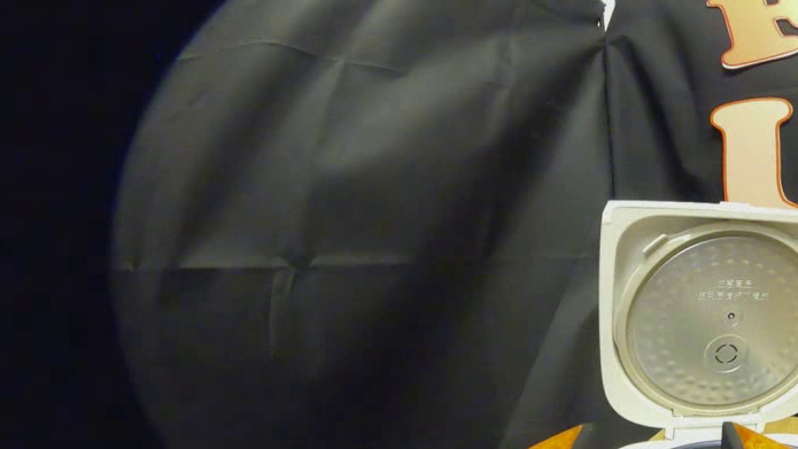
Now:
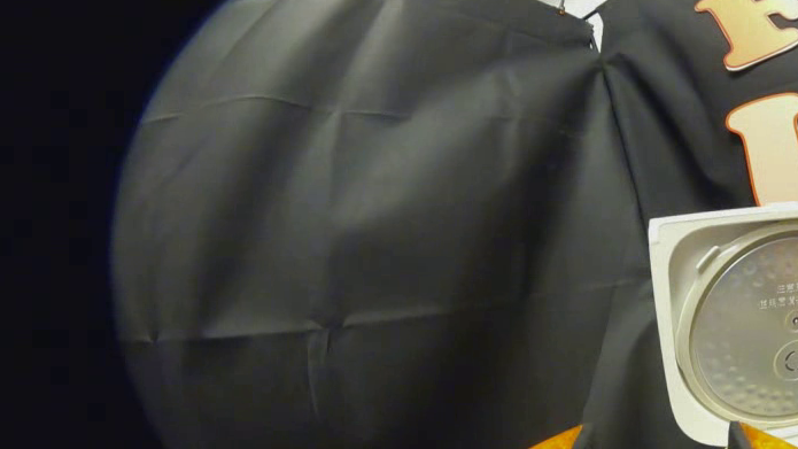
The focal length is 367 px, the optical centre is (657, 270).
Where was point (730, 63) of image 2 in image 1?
[728, 61]
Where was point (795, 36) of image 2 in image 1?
[797, 43]
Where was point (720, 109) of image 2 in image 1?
[708, 104]
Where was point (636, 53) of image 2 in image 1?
[640, 38]
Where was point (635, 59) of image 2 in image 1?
[637, 43]
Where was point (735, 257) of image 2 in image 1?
[680, 248]
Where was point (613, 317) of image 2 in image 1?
[569, 289]
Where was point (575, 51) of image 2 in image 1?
[582, 27]
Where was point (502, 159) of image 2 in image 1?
[488, 124]
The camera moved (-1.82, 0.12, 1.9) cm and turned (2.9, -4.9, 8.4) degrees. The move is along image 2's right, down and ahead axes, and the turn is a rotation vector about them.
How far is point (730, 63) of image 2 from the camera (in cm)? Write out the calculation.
Match in image 1: (728, 61)
Lens distortion: too large to triangulate
Depth: about 66.2 cm
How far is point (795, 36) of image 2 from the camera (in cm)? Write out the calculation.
Match in image 1: (797, 43)
Lens distortion: too large to triangulate
Depth: about 55.5 cm
